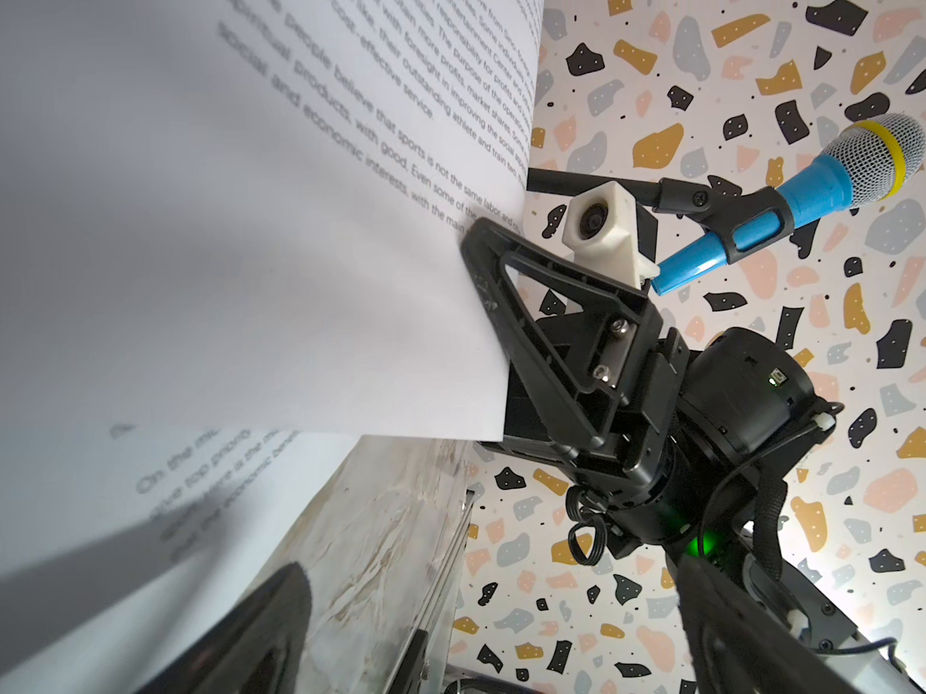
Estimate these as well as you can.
the blue toy microphone side relative to gripper (left/right)	Right
the blue toy microphone forward offset from the fingertips along the tool axis	8.3 in
